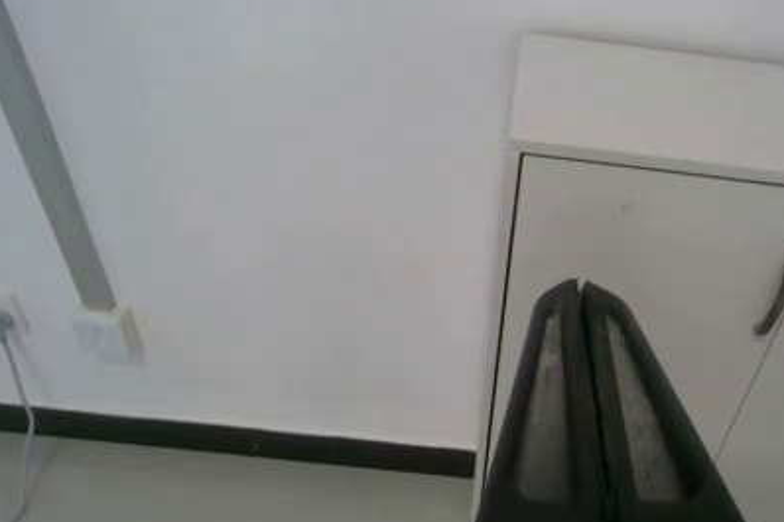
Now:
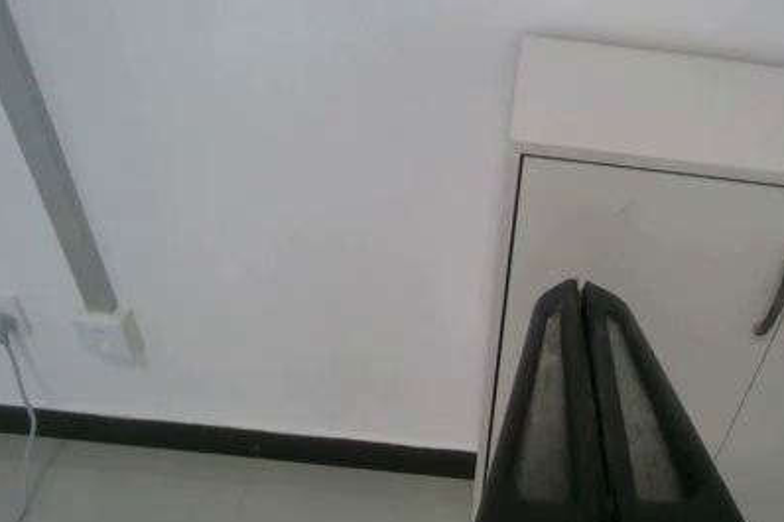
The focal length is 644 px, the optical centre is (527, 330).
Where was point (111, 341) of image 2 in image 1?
[109, 340]
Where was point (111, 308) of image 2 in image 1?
[109, 306]
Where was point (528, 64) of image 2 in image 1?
[528, 62]
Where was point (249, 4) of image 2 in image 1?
[247, 2]
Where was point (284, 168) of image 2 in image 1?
[283, 166]
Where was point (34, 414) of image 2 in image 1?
[32, 413]
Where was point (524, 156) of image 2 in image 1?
[524, 155]
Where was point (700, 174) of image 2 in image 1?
[701, 173]
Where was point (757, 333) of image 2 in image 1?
[757, 333]
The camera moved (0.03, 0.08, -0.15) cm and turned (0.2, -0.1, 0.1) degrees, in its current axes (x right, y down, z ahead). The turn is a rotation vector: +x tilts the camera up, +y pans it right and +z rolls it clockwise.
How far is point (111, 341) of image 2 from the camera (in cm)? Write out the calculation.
Match in image 1: (109, 340)
Lens distortion: small
With the camera's turn undone = (109, 340) rotated by (-0.2, 0.1, -0.1) degrees = (111, 343)
Parallax in y = 343 - 341 = 2 px, too small to triangulate
Depth by eye ≈ 59.7 cm
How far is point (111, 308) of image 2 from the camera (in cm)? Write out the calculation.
Match in image 1: (109, 306)
Lens distortion: small
With the camera's turn undone = (109, 306) rotated by (-0.2, 0.1, -0.1) degrees = (111, 309)
Parallax in y = 309 - 308 = 1 px, too small to triangulate
Depth by eye ≈ 58.3 cm
